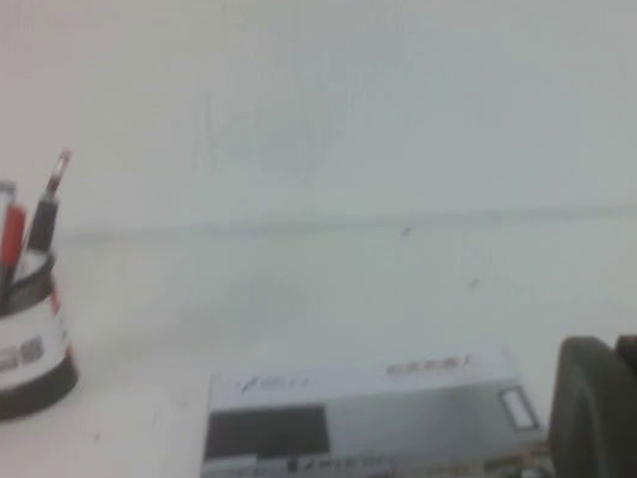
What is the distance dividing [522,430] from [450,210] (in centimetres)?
39.3

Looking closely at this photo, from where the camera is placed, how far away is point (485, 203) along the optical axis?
0.821 m

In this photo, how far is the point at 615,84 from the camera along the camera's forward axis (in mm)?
773

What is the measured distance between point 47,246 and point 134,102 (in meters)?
0.270

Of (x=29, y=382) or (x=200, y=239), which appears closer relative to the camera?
(x=29, y=382)

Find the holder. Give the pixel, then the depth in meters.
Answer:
[5,343], 0.517 meters

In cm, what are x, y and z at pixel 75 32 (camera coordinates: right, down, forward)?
(-24.0, -20.5, 73.7)

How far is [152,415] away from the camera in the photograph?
521 millimetres

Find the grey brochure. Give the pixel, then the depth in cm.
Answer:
(363, 430), 47.7 cm

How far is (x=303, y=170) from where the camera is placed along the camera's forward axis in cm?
80.9

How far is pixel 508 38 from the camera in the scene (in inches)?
29.75

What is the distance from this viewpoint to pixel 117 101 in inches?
30.25

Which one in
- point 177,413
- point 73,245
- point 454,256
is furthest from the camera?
point 73,245

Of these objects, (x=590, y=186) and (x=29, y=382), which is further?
(x=590, y=186)

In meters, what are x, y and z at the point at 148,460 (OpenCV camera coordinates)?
(-0.110, 0.144, 0.475)

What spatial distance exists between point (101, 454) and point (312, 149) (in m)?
0.418

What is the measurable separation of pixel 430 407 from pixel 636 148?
1.493 feet

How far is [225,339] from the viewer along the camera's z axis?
613mm

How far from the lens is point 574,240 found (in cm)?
71.9

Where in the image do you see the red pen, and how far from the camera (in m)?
[11,238], 0.539 m
